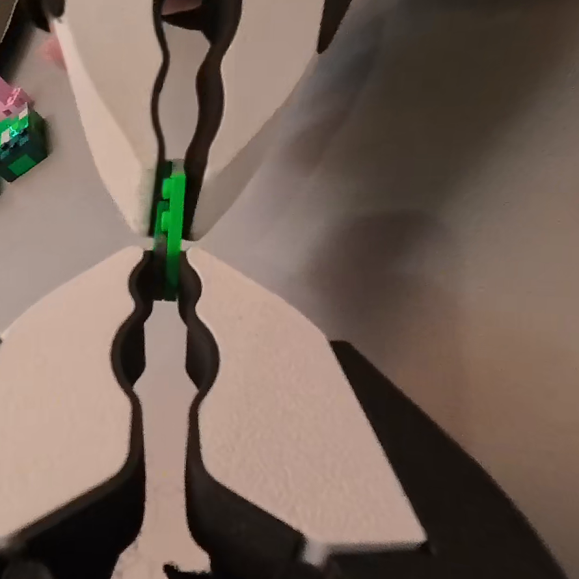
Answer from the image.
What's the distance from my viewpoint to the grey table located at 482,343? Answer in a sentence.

In this image, the depth of the grey table located at 482,343 is roughly 6.5 in.

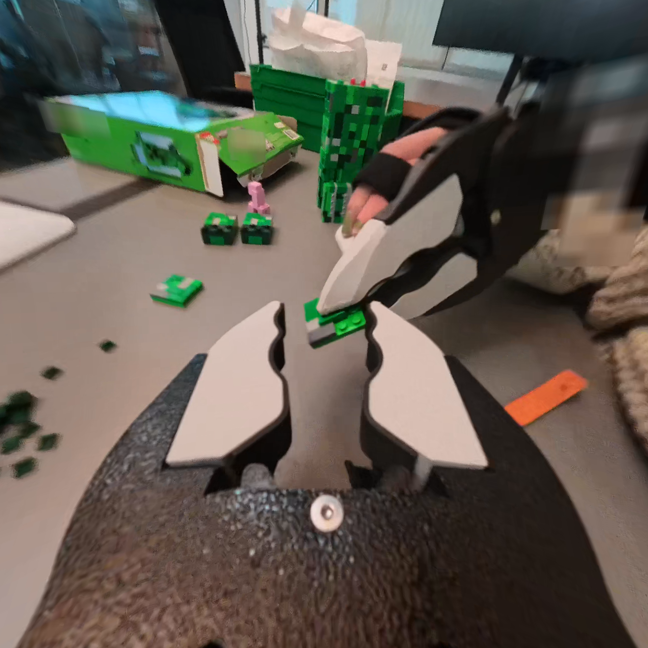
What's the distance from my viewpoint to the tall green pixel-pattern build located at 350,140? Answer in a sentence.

In this image, the depth of the tall green pixel-pattern build located at 350,140 is roughly 12.8 in.

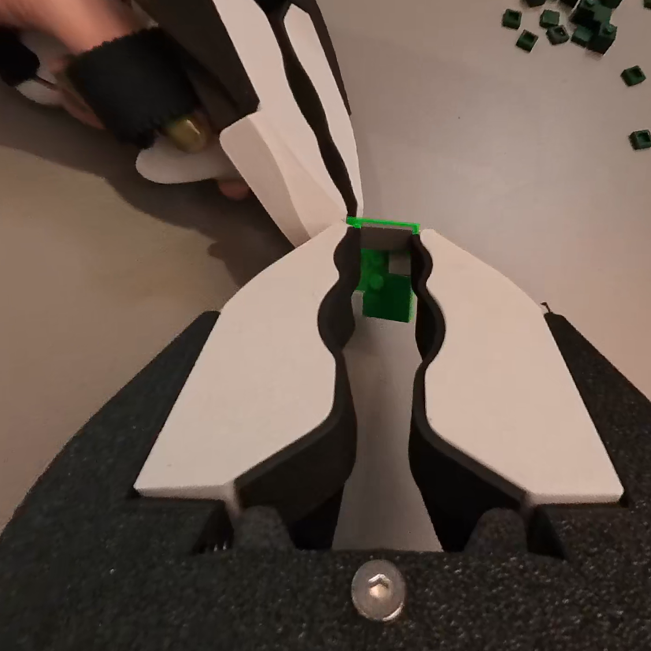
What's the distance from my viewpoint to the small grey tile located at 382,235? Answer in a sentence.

In this image, the depth of the small grey tile located at 382,235 is roughly 5.6 in.

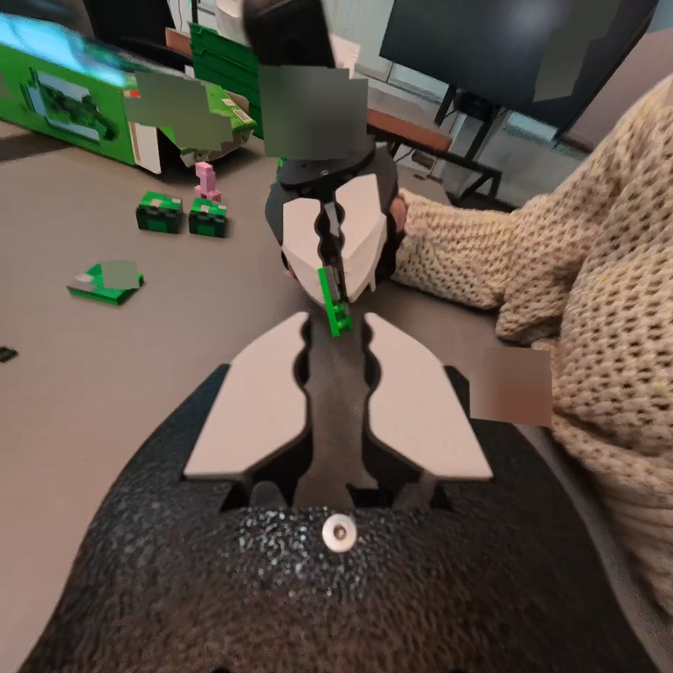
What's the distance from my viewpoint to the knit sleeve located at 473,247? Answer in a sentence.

In this image, the depth of the knit sleeve located at 473,247 is roughly 11.4 in.

